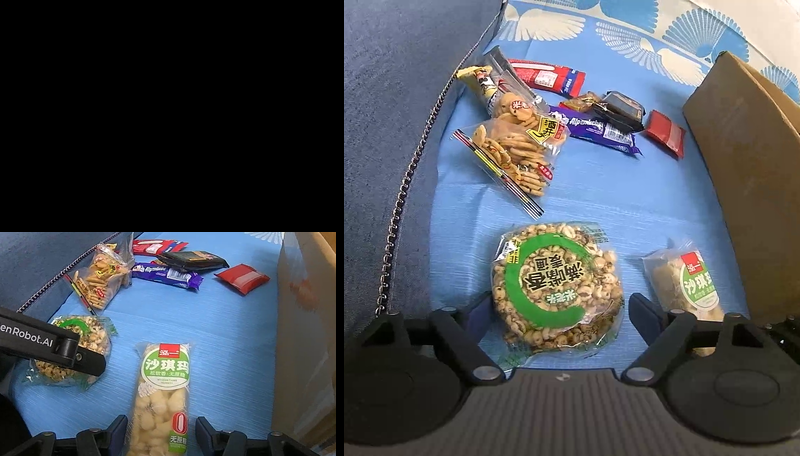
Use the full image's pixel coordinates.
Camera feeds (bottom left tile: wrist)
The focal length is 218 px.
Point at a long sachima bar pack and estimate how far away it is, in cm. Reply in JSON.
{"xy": [161, 404], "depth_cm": 13.7}
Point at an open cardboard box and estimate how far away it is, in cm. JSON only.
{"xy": [324, 337], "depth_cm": 8.7}
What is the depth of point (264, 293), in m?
0.264
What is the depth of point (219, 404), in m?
0.178
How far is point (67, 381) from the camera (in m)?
0.195
